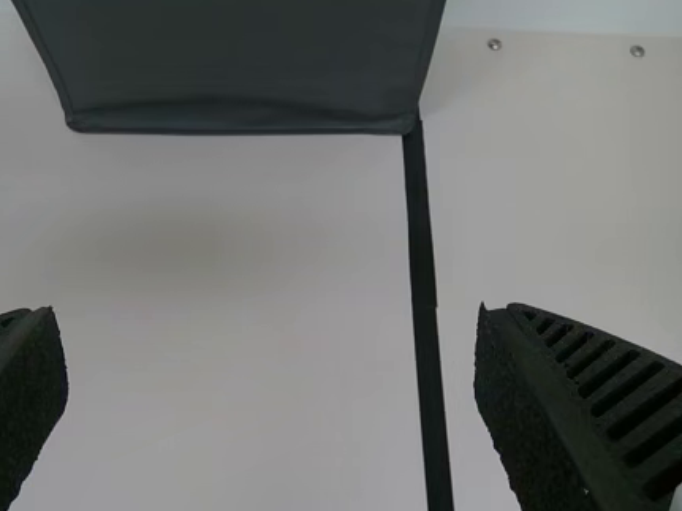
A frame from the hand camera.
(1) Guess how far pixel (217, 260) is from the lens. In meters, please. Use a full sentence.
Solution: The range from the camera to pixel (217, 260) is 0.478m.
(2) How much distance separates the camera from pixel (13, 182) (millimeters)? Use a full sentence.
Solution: Seen from the camera, pixel (13, 182) lies at a depth of 495mm.
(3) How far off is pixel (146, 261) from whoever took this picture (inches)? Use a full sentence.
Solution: Seen from the camera, pixel (146, 261) lies at a depth of 18.6in.
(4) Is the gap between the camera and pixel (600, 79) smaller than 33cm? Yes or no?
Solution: No.
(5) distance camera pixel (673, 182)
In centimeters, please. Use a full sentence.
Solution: From the viewpoint of this photo, pixel (673, 182) is 55.0cm away.
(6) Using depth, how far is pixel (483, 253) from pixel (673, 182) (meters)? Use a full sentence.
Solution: distance from pixel (483, 253) to pixel (673, 182) is roughly 0.192m
